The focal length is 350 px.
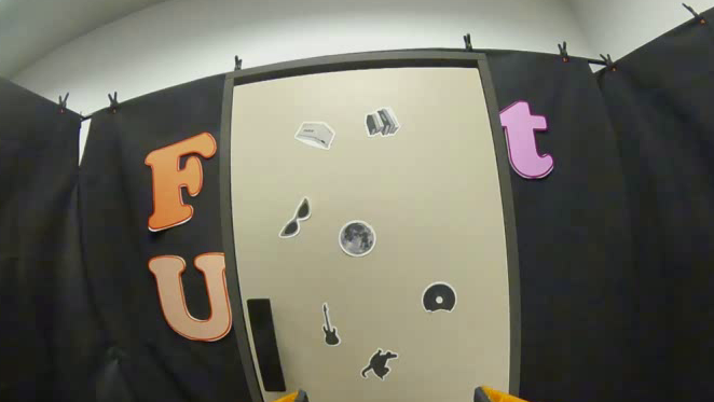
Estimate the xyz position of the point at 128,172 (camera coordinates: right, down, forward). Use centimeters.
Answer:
(-81.0, -14.5, 106.7)

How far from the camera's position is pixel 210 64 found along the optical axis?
1295mm

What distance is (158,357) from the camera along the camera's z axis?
921 millimetres

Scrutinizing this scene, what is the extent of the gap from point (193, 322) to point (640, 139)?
1598mm

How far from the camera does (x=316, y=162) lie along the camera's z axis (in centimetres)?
47.3

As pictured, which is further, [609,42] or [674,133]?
[609,42]

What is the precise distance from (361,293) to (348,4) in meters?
1.560

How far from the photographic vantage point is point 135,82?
1.251 meters

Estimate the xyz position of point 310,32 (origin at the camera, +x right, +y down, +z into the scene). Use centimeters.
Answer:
(-21.9, -85.1, 137.8)

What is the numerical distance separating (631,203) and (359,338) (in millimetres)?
1077

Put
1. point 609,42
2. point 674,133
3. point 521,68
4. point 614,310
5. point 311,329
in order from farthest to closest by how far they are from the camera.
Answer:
1. point 609,42
2. point 521,68
3. point 614,310
4. point 674,133
5. point 311,329

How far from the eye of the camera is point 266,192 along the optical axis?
1.538ft

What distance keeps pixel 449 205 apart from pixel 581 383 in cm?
101.9

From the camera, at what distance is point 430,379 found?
0.418m

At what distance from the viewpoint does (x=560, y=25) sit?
142.5 centimetres

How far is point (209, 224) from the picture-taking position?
3.309 feet

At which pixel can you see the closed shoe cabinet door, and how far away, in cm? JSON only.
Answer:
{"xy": [370, 277], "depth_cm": 44.9}

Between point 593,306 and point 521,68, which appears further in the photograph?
point 521,68
